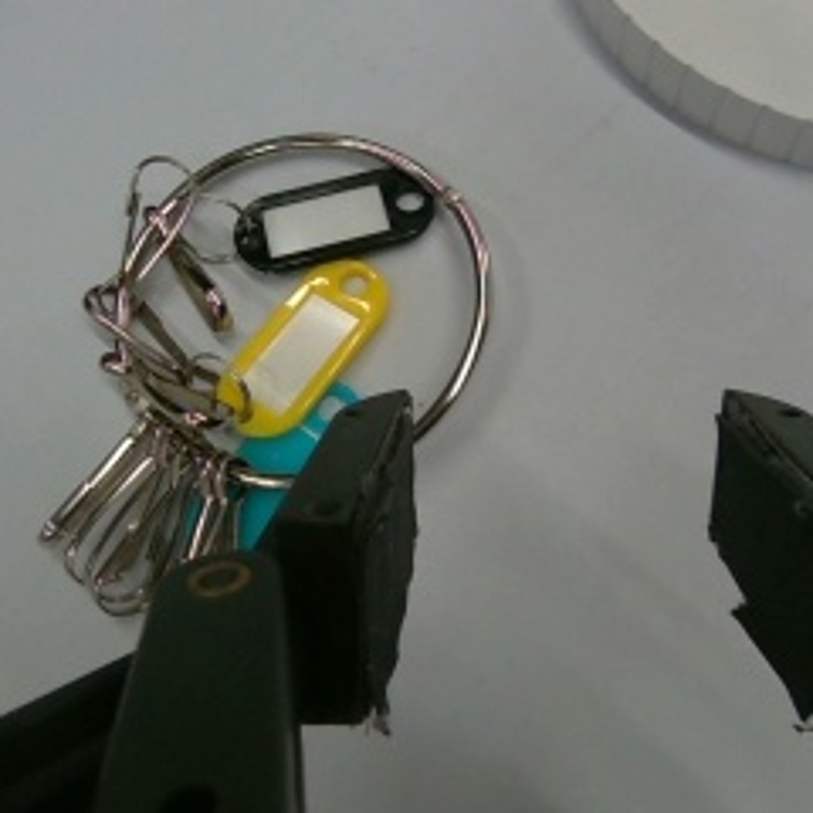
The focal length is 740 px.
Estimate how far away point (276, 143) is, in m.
0.180
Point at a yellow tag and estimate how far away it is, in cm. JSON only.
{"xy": [293, 360], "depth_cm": 16.4}
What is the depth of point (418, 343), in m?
0.168
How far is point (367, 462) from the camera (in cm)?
8.3
